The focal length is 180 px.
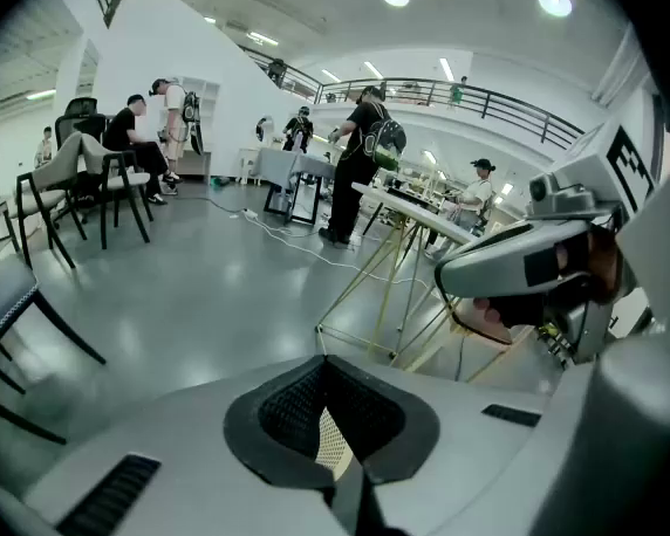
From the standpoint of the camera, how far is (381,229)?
3.456 m

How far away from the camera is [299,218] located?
2295 mm

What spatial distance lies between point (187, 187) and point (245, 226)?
200.6 cm

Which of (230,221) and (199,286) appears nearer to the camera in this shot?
(199,286)

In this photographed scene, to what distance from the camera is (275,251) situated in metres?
1.459

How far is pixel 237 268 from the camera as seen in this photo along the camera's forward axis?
1.111m

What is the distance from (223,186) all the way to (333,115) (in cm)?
462.1

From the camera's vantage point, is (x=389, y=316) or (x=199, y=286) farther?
(x=389, y=316)

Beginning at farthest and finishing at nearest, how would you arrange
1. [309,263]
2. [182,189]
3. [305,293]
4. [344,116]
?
[344,116] → [182,189] → [309,263] → [305,293]

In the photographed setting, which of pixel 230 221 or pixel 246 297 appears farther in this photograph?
pixel 230 221

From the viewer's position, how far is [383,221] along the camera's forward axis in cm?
418.7

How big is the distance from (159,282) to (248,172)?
12.473 feet

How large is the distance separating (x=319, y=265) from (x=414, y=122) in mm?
4636

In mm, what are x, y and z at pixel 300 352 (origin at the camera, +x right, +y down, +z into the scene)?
(-156, 392, 762)

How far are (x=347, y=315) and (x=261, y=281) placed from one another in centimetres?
58.7

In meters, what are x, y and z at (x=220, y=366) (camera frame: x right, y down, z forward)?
(-0.450, 0.400, 0.577)

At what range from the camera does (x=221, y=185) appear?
9.910 feet

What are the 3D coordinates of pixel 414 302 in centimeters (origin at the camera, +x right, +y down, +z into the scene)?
(69.6, 30.4, 148.9)

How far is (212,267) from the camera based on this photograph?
3.405ft

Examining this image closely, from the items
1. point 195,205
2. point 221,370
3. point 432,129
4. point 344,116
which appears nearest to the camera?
point 221,370

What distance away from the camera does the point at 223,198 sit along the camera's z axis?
2305 millimetres

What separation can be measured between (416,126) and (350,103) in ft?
7.569

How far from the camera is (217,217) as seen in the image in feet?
5.561
